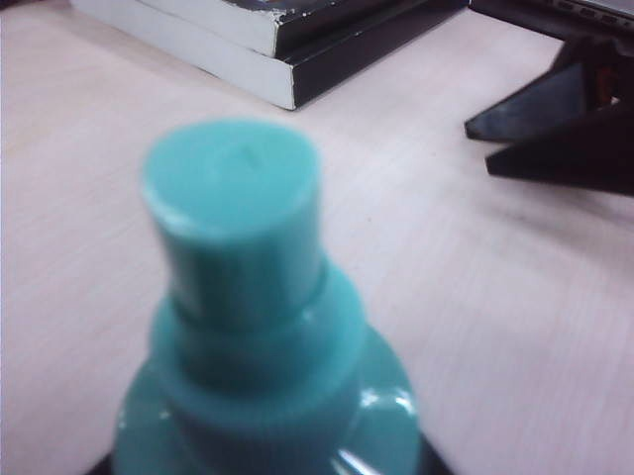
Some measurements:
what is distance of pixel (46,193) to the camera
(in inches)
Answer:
7.6 in
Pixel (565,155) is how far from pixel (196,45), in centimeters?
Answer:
21.7 cm
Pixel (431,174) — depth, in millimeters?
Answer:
239 mm
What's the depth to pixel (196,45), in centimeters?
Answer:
27.8 cm
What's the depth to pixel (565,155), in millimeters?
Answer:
196 mm
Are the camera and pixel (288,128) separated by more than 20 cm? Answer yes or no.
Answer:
yes
